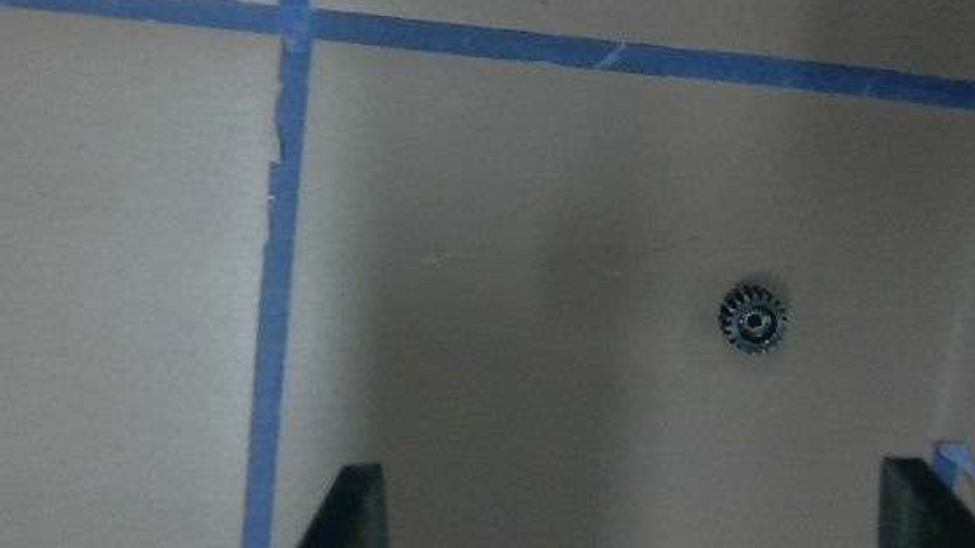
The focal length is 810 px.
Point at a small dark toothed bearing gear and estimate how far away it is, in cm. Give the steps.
Position in the image: (752, 315)
Endpoints: (727, 294), (776, 343)
Size in pixels = sqrt((776 - 727)**2 + (343 - 294)**2) = 69 px
Actual size ~ 2.4 cm
Depth = focal length * actual size / size in pixels = 810 * 2.4 / 69 = 28.2 cm
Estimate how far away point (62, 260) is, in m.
0.26
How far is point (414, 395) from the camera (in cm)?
26.5
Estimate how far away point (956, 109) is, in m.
0.26
